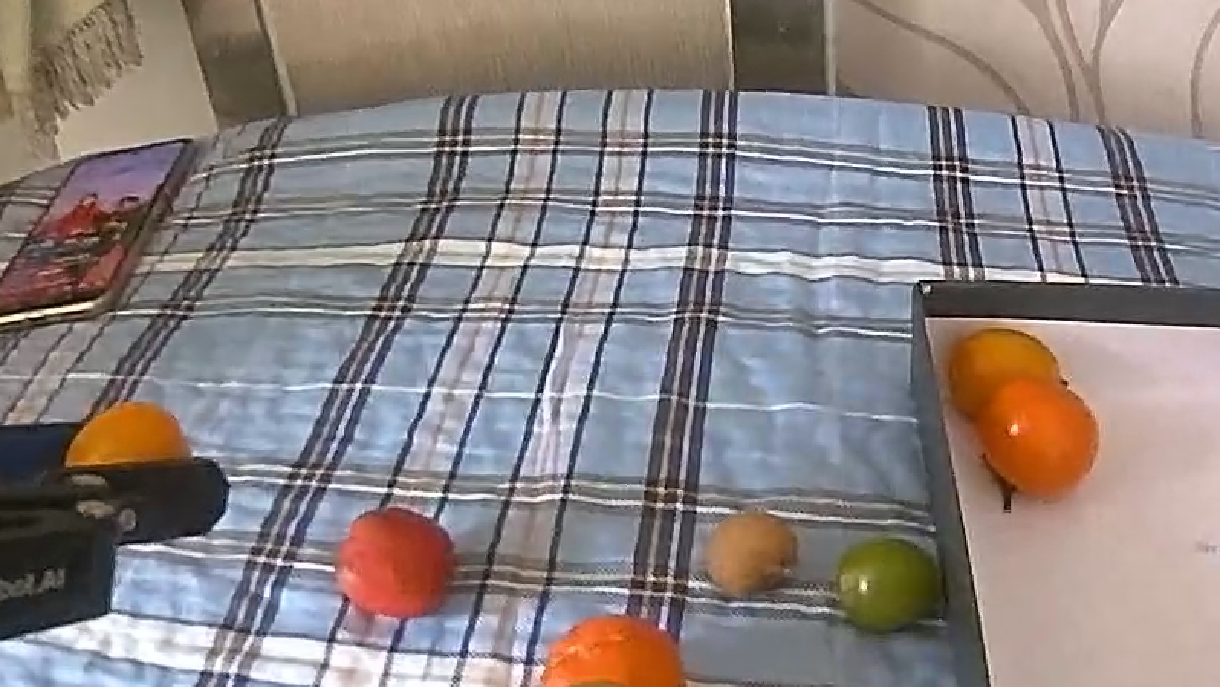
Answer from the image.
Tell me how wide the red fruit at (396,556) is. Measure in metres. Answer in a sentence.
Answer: To fit around the red fruit at (396,556), the fingers should spread 0.033 m.
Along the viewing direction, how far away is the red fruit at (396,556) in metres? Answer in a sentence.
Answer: The distance between the lens and the red fruit at (396,556) is 0.324 m.
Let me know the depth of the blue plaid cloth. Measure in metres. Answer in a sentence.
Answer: From where the picture was taken, the blue plaid cloth is about 0.438 m away.
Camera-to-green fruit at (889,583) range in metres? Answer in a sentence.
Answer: Relative to the camera, the green fruit at (889,583) sits at a depth of 0.305 m.
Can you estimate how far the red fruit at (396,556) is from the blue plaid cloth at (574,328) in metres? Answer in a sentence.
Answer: The red fruit at (396,556) lies at a distance from the blue plaid cloth at (574,328) of about 0.148 m.
